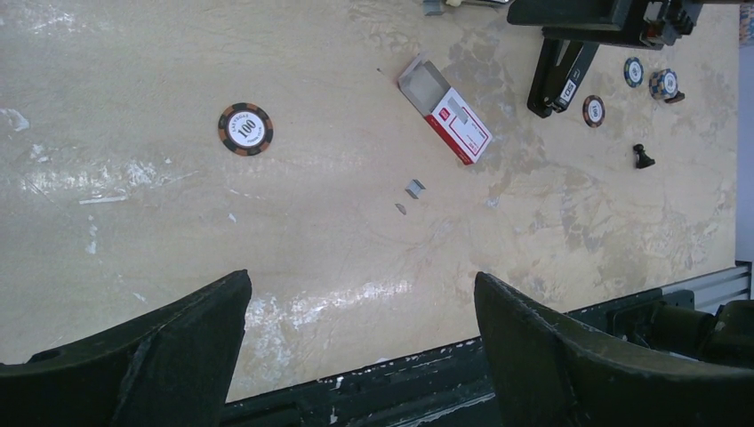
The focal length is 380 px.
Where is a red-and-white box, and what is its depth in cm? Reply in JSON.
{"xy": [451, 117], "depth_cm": 35.9}
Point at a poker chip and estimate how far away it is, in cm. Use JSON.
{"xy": [244, 124], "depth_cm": 28.9}
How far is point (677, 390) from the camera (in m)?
0.048
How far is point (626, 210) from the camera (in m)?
0.514
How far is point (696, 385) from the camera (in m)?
0.046
